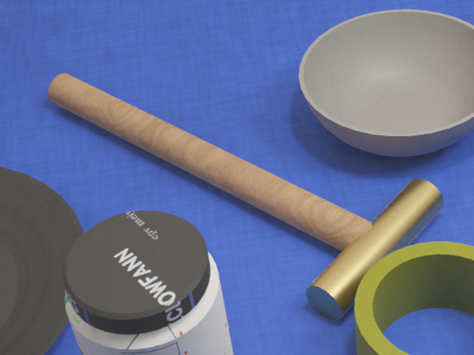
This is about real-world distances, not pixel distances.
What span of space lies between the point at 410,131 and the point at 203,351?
300 mm

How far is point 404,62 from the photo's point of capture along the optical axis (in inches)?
31.97

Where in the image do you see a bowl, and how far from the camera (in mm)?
(393, 81), 811 mm

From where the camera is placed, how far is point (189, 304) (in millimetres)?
513

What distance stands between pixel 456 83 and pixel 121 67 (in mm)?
262

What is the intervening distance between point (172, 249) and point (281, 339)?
155 millimetres

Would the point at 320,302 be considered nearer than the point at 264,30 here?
Yes

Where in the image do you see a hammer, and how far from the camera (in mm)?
(268, 192), 717 mm

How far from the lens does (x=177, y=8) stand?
0.922m

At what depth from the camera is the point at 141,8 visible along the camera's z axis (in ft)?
3.044

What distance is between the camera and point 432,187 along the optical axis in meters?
0.701

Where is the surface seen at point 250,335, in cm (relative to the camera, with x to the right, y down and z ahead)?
(0.8, 9.5, 66.3)

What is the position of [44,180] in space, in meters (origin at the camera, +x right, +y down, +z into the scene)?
(-0.137, 0.002, 0.784)

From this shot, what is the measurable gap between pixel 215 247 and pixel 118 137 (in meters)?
0.138

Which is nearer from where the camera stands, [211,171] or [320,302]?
[320,302]

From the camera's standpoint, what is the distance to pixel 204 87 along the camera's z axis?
0.841 metres

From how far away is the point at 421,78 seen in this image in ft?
2.649

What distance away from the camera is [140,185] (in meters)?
0.770
